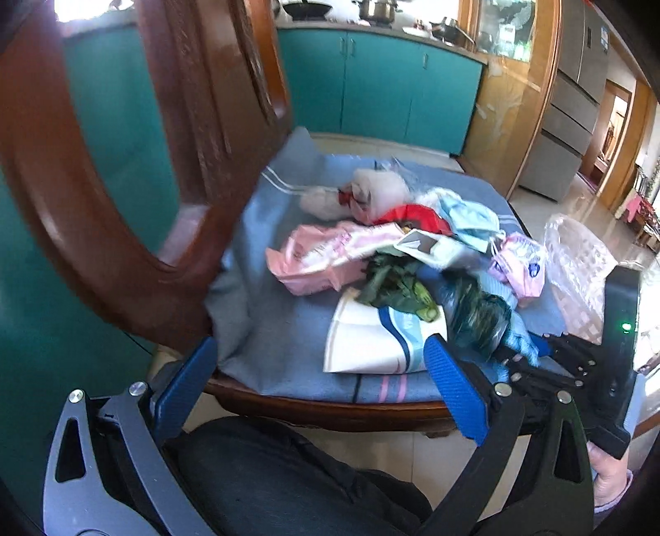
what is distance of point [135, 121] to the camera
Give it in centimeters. Roughly 36 cm.
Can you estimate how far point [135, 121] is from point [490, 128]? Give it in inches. roughly 63 in
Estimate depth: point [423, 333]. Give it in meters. The camera is 0.16 m from point [423, 333].
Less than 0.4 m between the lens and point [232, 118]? Yes
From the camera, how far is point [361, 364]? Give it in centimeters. Point [361, 364] sits about 16 cm away.
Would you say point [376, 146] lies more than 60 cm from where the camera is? Yes
